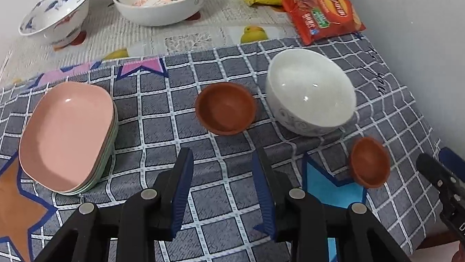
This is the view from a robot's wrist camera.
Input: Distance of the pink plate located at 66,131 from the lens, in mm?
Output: Maybe 226 mm.
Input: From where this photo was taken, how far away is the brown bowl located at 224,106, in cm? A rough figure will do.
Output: Somewhere near 27 cm.
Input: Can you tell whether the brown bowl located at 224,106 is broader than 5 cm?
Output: Yes.
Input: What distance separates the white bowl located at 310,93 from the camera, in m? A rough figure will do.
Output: Its depth is about 0.28 m.
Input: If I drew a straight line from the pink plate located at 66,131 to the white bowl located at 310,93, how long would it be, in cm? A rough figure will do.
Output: My estimate is 34 cm.
